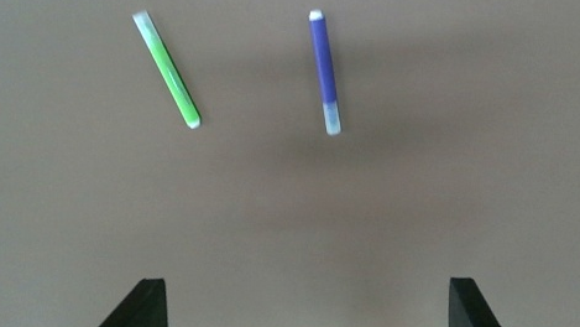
(1) Should the arm shift up or down, in the image from its camera, to be aimed at the green pen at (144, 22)? Tell me briefly.
Solution: Up, in the image.
(2) To get my fingers lined up with the green pen, which way and how far do I move sideways (centimetres)? Tell me briefly.
Solution: 19.3 cm to the left, more or less.
(3) What's the approach-axis offset to the green pen from the fingertips (centimetres)? Tell me briefly.
Solution: 34.3 cm from the fingertips.
